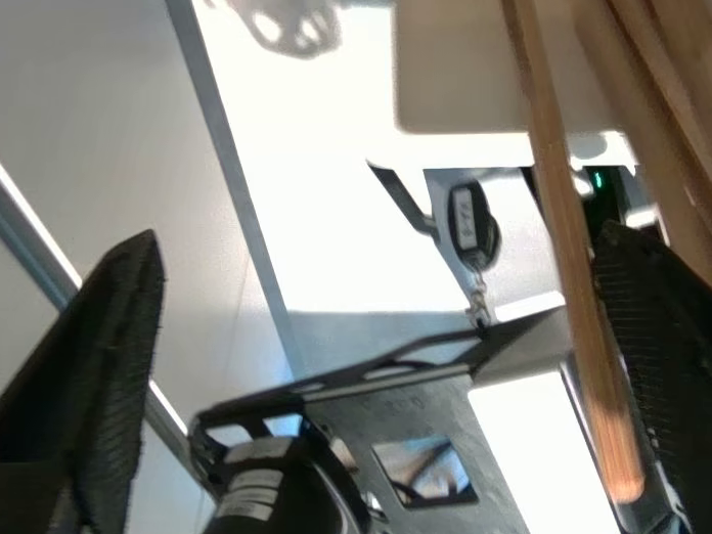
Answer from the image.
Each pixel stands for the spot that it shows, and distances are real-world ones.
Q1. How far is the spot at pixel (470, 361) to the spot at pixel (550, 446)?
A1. 0.064m

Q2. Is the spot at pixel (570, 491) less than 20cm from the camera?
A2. No

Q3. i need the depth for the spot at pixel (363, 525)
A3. 0.412m

